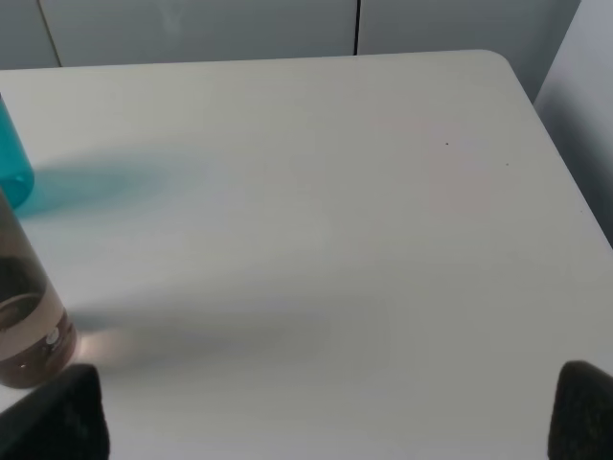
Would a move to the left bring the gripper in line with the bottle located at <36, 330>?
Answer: yes
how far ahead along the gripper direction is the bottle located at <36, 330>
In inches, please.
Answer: 8.3 in
